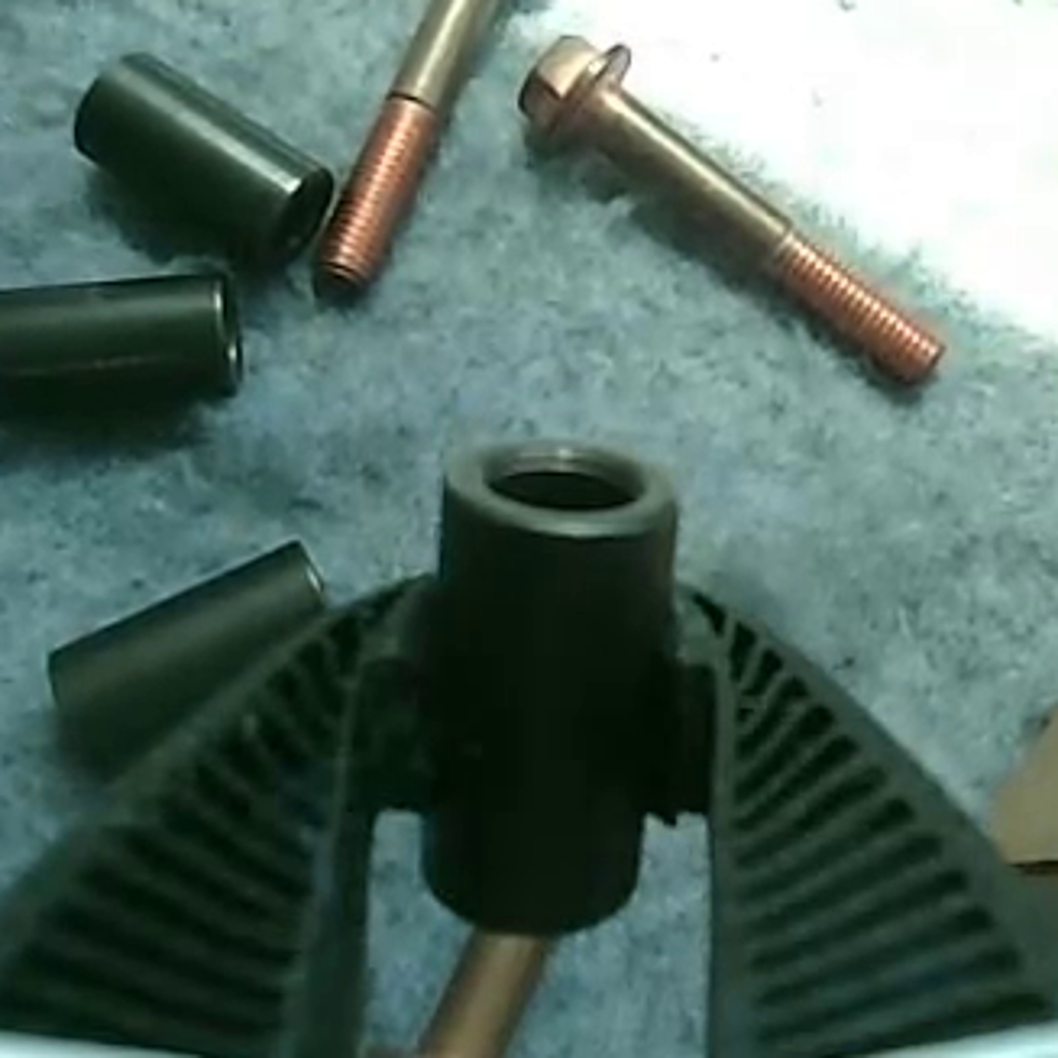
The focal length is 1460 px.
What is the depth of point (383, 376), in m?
0.213
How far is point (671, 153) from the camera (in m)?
0.220
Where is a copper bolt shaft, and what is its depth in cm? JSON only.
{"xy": [477, 1014], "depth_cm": 17.4}
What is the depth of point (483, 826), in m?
0.118
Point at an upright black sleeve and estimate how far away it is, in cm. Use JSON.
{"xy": [561, 538], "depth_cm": 11.2}
